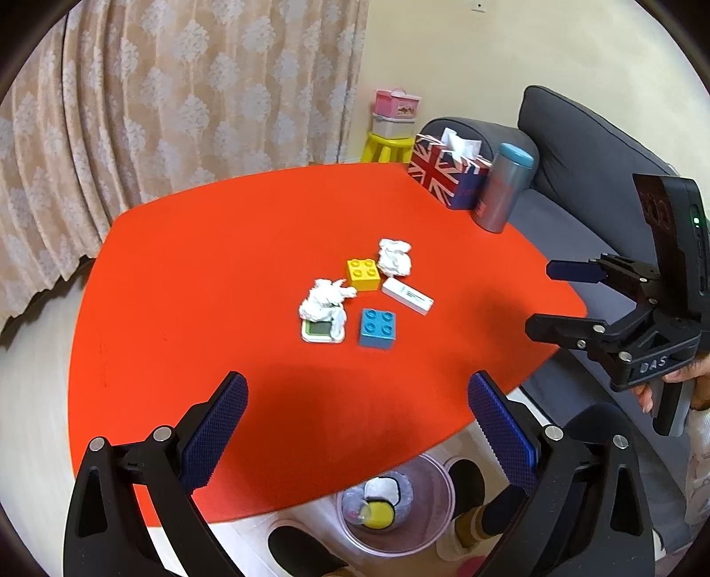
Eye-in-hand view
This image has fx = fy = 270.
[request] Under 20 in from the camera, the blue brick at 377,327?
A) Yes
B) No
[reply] A
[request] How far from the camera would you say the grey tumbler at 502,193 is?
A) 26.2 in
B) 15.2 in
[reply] B
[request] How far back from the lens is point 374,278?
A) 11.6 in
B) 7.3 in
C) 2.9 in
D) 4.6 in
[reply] A
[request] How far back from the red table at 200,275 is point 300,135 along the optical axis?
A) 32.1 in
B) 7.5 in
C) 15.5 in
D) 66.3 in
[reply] A
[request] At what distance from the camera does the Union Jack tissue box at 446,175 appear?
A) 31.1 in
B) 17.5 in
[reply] B
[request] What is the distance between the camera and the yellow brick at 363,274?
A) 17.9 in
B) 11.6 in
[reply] B
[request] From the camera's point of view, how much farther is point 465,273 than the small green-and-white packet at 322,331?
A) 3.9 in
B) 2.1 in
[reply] A
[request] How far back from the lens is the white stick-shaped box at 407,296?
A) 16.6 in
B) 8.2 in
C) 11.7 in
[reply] C
